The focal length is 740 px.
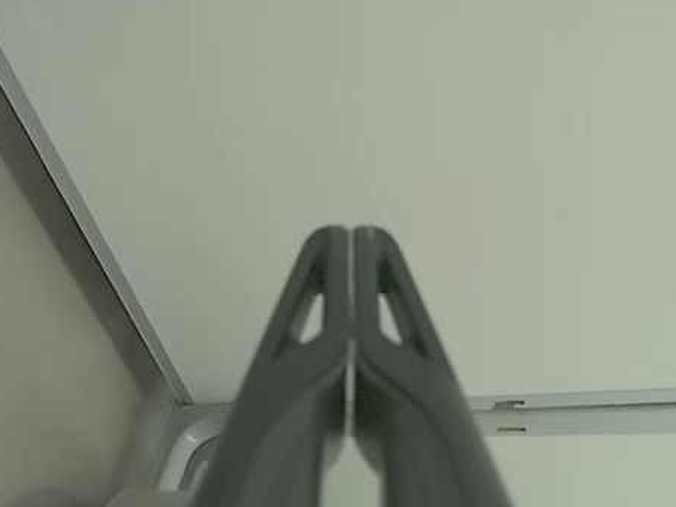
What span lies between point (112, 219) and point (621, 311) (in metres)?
0.530

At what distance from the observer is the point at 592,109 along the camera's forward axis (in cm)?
60.1

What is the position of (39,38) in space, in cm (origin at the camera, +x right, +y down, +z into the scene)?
(-26.1, -19.0, 62.3)

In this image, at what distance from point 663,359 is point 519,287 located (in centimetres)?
18.3

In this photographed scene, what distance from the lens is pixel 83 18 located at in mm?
606

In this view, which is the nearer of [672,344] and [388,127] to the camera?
[388,127]

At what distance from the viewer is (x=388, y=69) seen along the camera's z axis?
0.602 m

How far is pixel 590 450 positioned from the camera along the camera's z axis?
0.871 m

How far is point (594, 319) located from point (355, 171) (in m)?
0.299

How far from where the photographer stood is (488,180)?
66.3 cm

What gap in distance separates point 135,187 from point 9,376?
22.7 centimetres

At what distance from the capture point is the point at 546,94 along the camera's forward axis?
600 mm

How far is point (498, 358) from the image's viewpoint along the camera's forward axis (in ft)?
2.673

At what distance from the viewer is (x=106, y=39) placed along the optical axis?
24.21 inches

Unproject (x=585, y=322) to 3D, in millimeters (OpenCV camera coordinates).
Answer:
(258, 70, 762)

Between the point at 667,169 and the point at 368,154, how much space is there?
260mm

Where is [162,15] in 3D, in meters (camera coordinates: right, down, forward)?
(-0.146, -0.200, 0.595)

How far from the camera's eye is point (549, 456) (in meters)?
0.889

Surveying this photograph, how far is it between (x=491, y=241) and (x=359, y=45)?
0.237m

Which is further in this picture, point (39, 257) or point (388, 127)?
point (39, 257)

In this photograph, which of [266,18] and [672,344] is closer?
[266,18]
